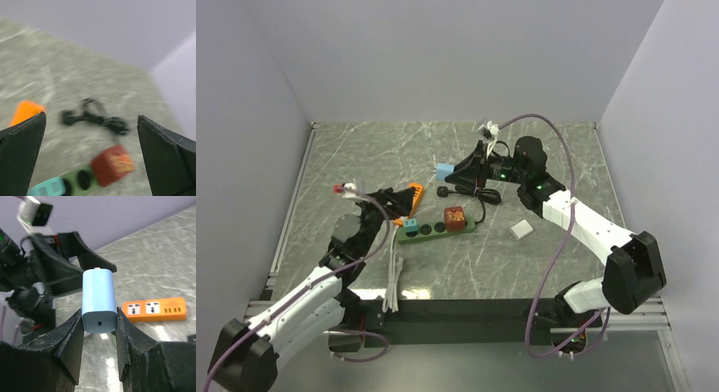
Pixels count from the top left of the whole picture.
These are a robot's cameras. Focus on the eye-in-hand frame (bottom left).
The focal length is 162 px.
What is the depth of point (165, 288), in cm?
47.7
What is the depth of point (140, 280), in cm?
52.8
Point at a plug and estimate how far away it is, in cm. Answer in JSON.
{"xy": [98, 294], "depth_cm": 12.5}
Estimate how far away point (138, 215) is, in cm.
68.6
